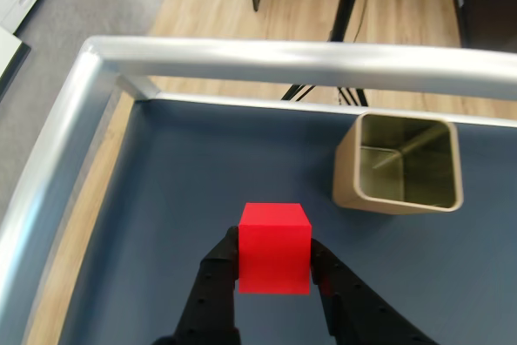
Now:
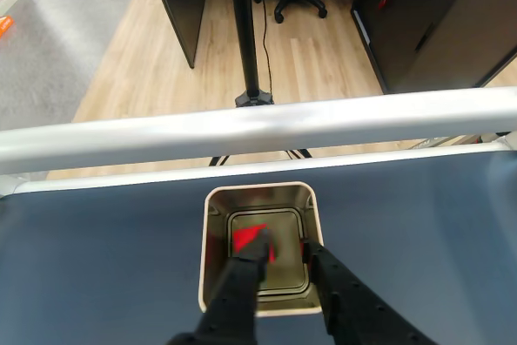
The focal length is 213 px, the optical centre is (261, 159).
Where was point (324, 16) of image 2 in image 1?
out of view
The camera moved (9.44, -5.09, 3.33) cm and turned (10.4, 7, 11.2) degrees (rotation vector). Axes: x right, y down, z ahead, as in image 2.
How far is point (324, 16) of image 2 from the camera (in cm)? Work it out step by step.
Same point in image 1: out of view, so can't triangulate
Depth by eye: about 164.0 cm
